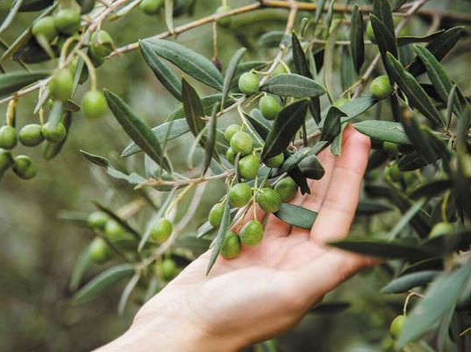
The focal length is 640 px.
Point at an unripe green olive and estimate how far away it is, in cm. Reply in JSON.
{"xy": [61, 86], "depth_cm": 30.4}
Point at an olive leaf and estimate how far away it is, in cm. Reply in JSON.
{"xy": [136, 129], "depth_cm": 35.7}
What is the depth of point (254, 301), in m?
0.370
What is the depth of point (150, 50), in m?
0.384
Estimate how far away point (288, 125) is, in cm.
34.1
